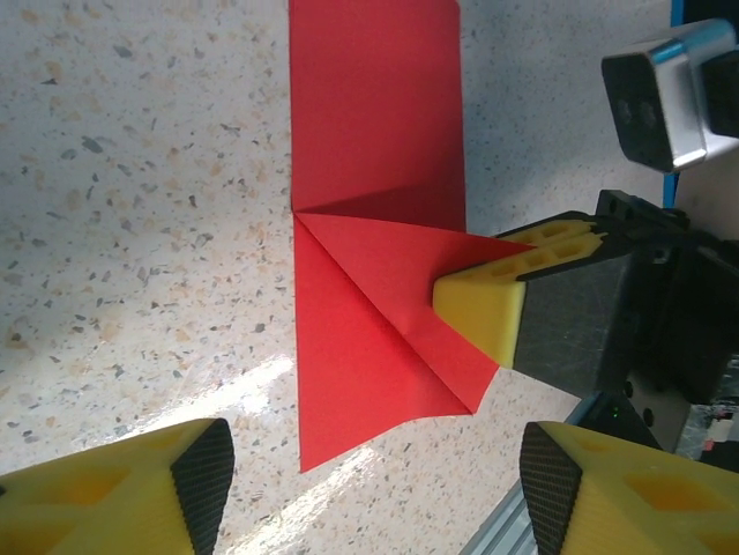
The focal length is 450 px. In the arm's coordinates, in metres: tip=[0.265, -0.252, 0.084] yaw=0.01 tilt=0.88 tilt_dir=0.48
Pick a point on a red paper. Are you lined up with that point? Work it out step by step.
Red paper: pixel (370, 139)
Spot straight below the gripper: (207, 364)
Gap right in the picture ≈ 0.072 m
Gap up in the picture ≈ 0.079 m
Picture right, in the arm's axes = (cos(yaw), sin(yaw)) = (cos(0.01), sin(0.01)) = (1.000, 0.010)
Picture up, in the arm's axes = (-sin(yaw), cos(yaw)) = (-0.010, 1.000)
Move = gap right · picture right + gap up · picture up = 0.072 · (1.000, 0.010) + 0.079 · (-0.010, 1.000) = (0.071, 0.080) m
Goal = tip + move = (0.265, -0.252) + (0.071, 0.080) = (0.336, -0.172) m
Distance to move = √(0.071² + 0.080²) = 0.107 m
Lined up (within 0.02 m)? 0.107 ≥ 0.02, so no
